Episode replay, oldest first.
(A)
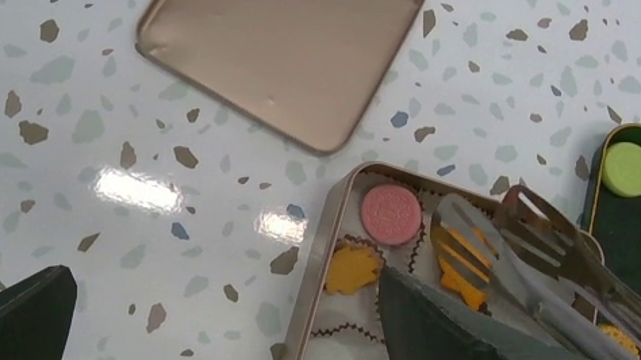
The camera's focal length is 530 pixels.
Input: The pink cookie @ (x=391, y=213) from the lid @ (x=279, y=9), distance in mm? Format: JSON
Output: {"estimate_mm": 186}
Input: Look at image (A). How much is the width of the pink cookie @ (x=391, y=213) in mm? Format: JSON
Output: {"estimate_mm": 42}
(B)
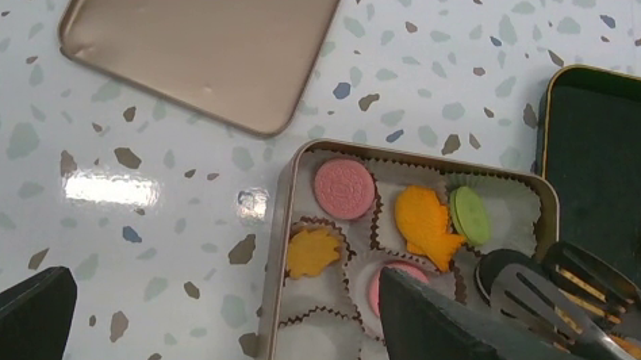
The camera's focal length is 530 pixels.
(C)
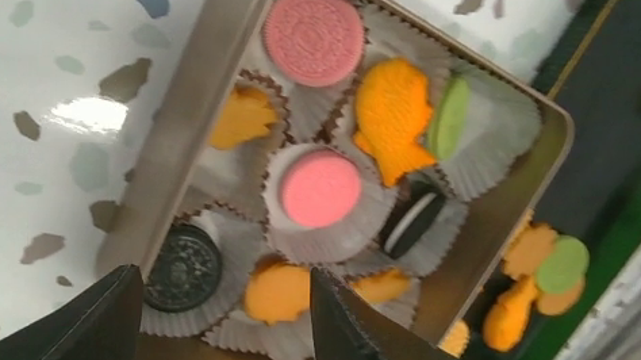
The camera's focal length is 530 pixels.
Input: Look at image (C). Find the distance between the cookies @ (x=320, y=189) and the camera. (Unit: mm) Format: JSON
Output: {"estimate_mm": 278}
